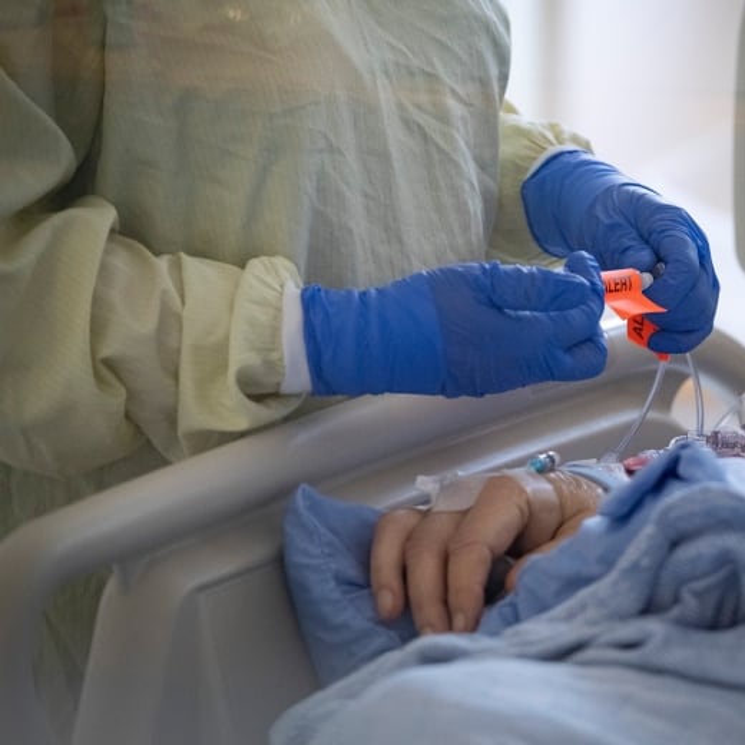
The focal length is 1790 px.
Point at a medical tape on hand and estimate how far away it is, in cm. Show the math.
Position in the image: (473, 487)
Opposite edges: (416, 487), (549, 482)
Apparent span = √((549 - 416)² + (487 - 482)²) = 133 px
True span ≈ 7.9 cm
Distance = focal length × true span / apparent span = 1790 × 7.9 / 133 = 106.3 cm
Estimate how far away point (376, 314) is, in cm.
107.8
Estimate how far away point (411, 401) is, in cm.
110.0
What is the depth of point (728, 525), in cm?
88.6
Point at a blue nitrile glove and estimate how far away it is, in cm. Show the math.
Position in the image: (456, 331)
Opposite edges: (307, 345), (599, 317)
Apparent span = √((599 - 307)² + (345 - 317)²) = 293 px
True span ≈ 17.9 cm
Distance = focal length × true span / apparent span = 1790 × 17.9 / 293 = 109.4 cm
